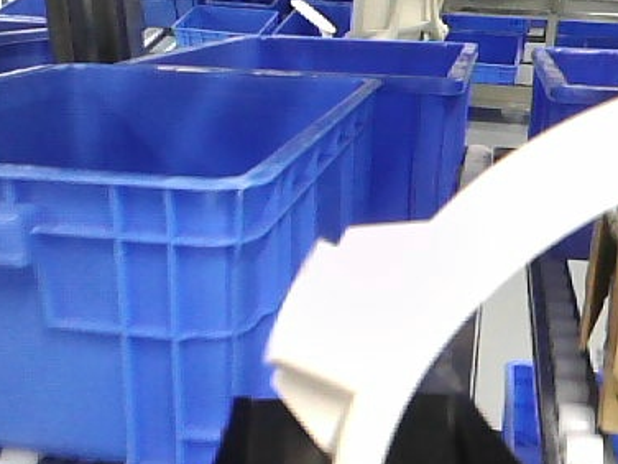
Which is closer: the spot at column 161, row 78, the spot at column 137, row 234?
The nearer one is the spot at column 137, row 234.
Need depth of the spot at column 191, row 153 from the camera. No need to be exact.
I'd estimate 81 centimetres.
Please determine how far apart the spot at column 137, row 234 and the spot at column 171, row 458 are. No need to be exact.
Looks like 12 centimetres.
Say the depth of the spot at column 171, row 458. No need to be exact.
Roughly 42 centimetres from the viewpoint.
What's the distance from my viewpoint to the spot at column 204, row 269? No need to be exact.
About 39 centimetres.
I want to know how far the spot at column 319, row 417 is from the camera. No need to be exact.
Around 10 centimetres.
